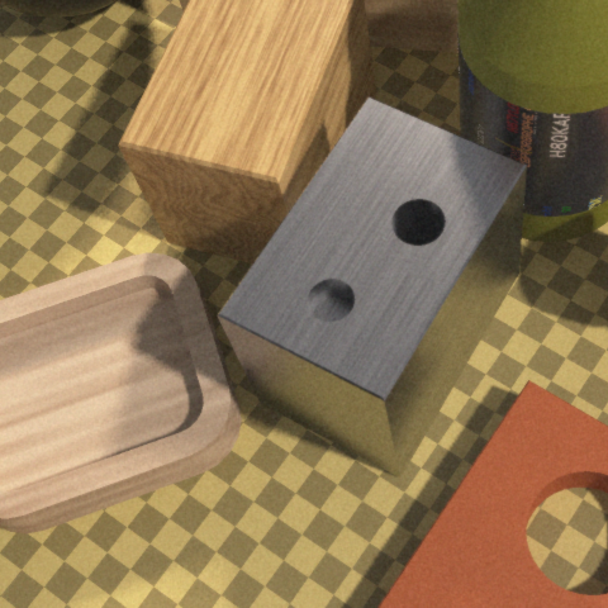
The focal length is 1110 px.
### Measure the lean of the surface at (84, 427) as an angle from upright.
About 90°.

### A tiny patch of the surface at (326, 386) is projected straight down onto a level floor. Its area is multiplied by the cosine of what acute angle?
About 90°.

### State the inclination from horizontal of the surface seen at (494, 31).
About 59°.

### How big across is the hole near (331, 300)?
About 1.1 centimetres.

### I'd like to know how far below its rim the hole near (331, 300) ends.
About 0.9 centimetres.

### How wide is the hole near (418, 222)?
About 1.3 centimetres.

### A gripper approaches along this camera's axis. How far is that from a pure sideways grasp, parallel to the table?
About 63°.

